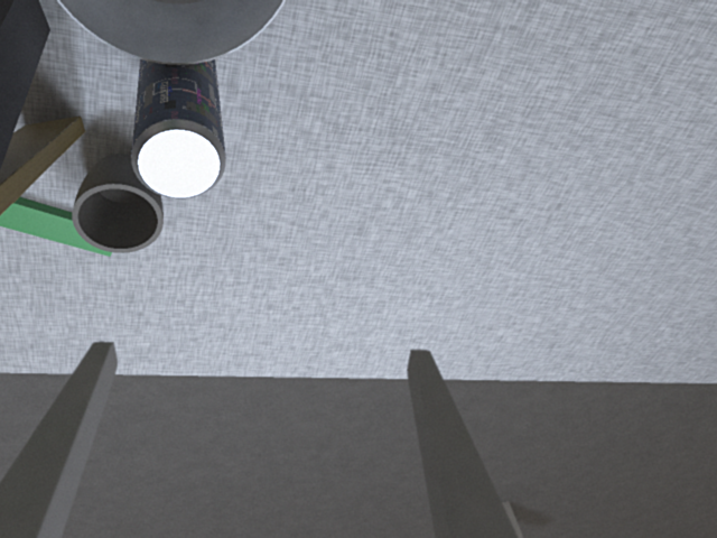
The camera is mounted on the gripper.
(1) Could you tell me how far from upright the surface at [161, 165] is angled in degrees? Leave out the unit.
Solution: 90
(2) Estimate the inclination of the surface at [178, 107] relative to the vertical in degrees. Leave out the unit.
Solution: 0
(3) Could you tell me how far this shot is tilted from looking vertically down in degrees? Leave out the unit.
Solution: 45
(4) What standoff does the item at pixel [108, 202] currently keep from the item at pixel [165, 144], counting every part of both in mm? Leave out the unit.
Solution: 52
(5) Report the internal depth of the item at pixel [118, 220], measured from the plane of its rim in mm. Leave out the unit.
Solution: 50
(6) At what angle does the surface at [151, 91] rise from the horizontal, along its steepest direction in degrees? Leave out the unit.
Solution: 90
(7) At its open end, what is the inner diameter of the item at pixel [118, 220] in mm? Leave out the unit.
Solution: 58
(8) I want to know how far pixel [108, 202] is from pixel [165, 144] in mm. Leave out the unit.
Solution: 191
